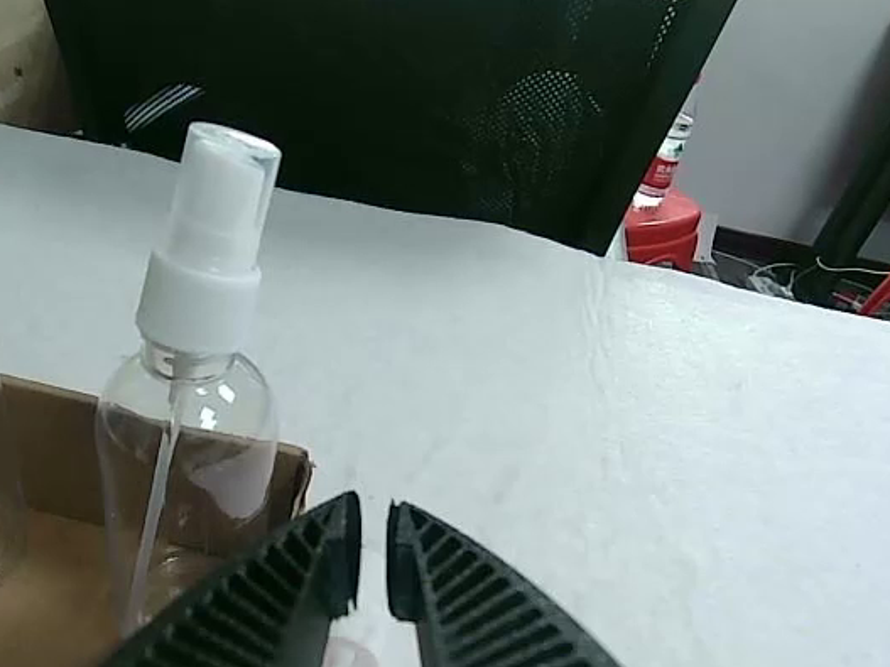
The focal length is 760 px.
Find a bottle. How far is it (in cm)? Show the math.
Position in the image: (186, 429)
Opposite edges: (112, 378), (264, 380)
Size in pixels = √((264 - 112)² + (380 - 378)²) = 152 px
True size ≈ 3.2 cm
Distance from the camera = focal length · true size / size in pixels = 760 · 3.2 / 152 = 16.0 cm
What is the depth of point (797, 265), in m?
2.004
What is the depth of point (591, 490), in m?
0.304
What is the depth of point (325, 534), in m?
0.123
